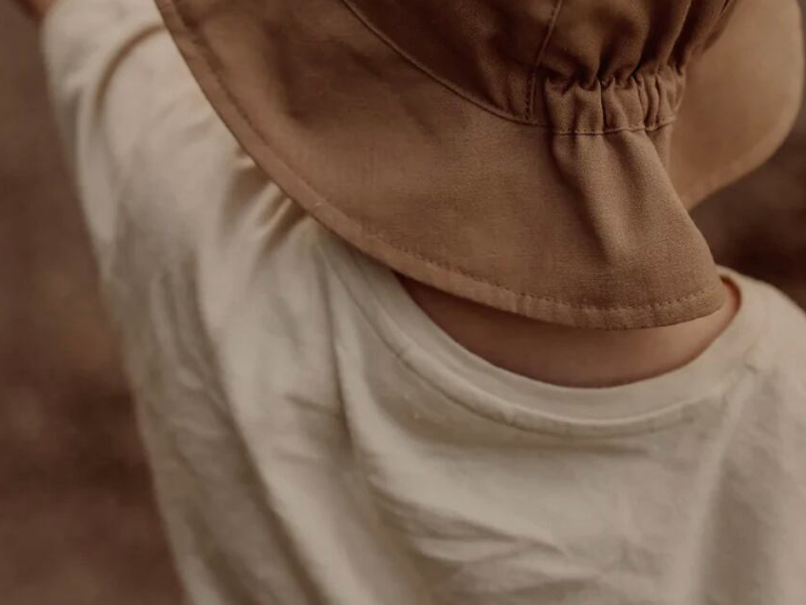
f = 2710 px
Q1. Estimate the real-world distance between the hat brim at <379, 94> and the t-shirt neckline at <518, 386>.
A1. 107 millimetres.

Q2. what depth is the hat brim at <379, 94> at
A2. 877 millimetres.

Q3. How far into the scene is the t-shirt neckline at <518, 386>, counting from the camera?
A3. 895 millimetres.

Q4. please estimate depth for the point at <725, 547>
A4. 930 millimetres.

